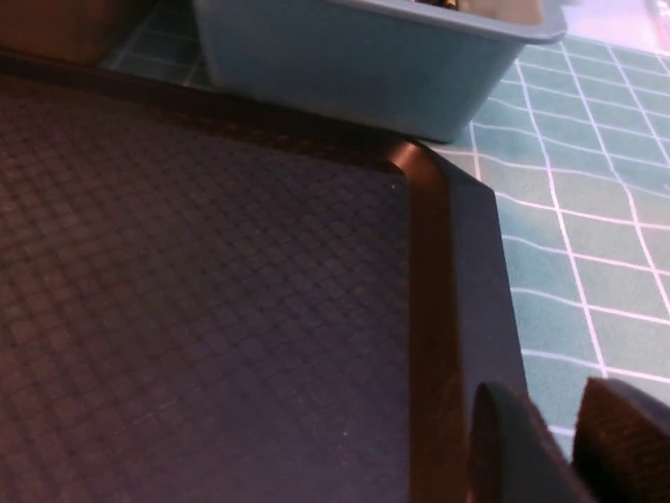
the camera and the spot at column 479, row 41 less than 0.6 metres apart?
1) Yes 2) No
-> 1
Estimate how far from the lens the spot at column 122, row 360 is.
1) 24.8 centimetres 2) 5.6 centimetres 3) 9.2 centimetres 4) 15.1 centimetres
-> 1
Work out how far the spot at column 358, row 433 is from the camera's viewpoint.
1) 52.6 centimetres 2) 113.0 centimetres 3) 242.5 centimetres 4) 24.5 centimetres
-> 4
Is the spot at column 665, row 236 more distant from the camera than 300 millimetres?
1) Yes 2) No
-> 1
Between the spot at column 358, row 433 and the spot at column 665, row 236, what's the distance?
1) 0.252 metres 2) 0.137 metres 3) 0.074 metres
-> 1
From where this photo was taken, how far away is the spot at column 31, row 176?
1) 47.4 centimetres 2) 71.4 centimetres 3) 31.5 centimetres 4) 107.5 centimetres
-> 3
